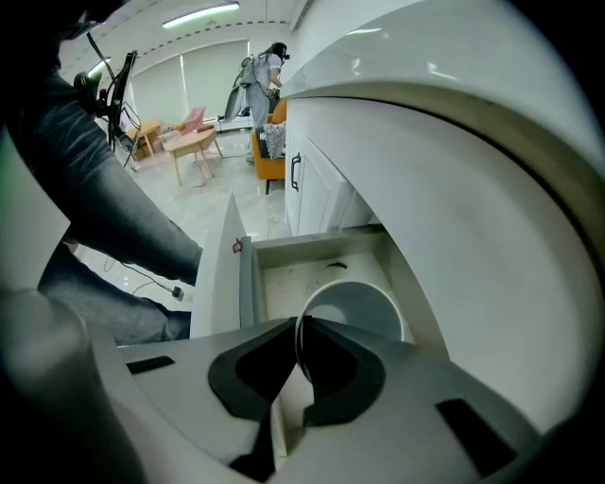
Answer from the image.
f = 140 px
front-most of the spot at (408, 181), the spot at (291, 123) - the spot at (408, 181)
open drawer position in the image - (289, 272)
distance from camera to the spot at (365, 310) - 11.9 cm
